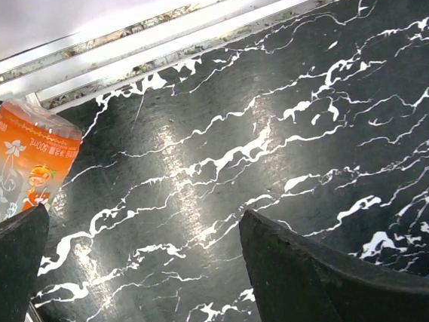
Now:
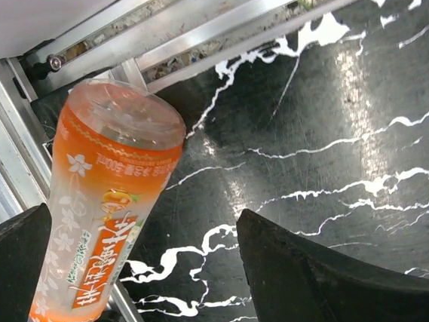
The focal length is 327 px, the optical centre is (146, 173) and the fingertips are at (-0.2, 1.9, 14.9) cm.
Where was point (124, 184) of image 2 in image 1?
[47, 162]
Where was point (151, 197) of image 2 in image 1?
[62, 176]
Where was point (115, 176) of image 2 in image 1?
[42, 155]
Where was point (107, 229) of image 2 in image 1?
[29, 202]
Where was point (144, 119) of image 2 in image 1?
[57, 122]
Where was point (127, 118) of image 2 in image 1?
[48, 119]
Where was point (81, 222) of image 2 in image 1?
[9, 196]
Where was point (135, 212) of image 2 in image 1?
[49, 188]
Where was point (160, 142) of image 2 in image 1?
[71, 134]
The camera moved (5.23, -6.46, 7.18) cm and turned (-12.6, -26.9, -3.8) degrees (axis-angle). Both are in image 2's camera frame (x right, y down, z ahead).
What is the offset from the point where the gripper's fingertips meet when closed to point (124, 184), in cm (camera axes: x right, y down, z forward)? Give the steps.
Match in image 1: (47, 162)
Lens distortion: small
Corrected for the turn = (47, 162) rotated by (12.6, 26.9, 3.8) degrees = (207, 87)
Disparity in y = 87 - 184 = -97 px
Pixels from centre = 87 - 173 = -86 px
Depth = (focal length * move down - pixels from centre * move ahead) / disparity = (327 * (-6.46) - (-86) * 7.18) / (-97) = (-2112.42 - (-617.48)) / (-97) = -1494.94 / (-97) = 15.4 cm
Right of the camera = (x - centre x) * depth / focal length = (124 - 146) * 15.4 / 327 = -1.0 cm
Down from the camera = (y - centre y) * depth / focal length = (184 - 173) * 15.4 / 327 = 0.5 cm
From the fingertips = (right, down, depth) - fingertips = (-1.0, 0.5, 15.4) - (-0.2, 1.9, 14.9) = (-0.8, -1.4, 0.5) cm
Between the fingers? maybe
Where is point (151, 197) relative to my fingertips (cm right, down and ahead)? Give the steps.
Match in image 1: (62, 176)
Lens distortion: small
Corrected for the turn = (62, 176) rotated by (12.6, 26.9, 3.8) degrees = (221, 102)
Disparity in y = 102 - 197 = -95 px
Pixels from centre = 102 - 173 = -71 px
Depth = (focal length * move down - pixels from centre * move ahead) / disparity = (327 * (-6.46) - (-71) * 7.18) / (-95) = (-2112.42 - (-509.78)) / (-95) = -1602.64 / (-95) = 16.9 cm
Right of the camera = (x - centre x) * depth / focal length = (151 - 146) * 16.9 / 327 = 0.3 cm
Down from the camera = (y - centre y) * depth / focal length = (197 - 173) * 16.9 / 327 = 1.2 cm
From the fingertips = (right, down, depth) - fingertips = (0.3, 1.2, 16.9) - (-0.2, 1.9, 14.9) = (0.5, -0.7, 2.0) cm
Between the fingers? no
